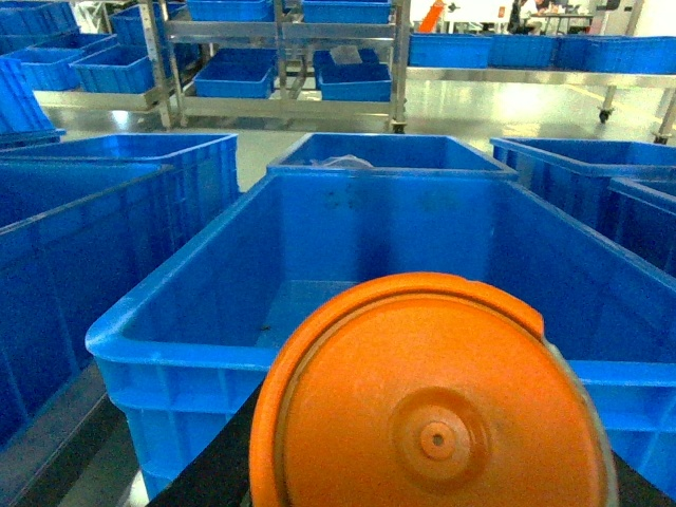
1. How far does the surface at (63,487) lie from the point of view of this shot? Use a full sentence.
The surface at (63,487) sits 0.305 m from the camera.
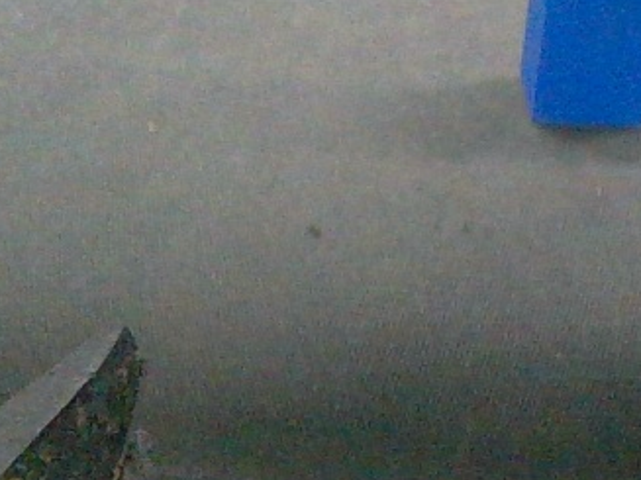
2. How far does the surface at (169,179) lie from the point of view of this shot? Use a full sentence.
The surface at (169,179) sits 0.275 m from the camera.
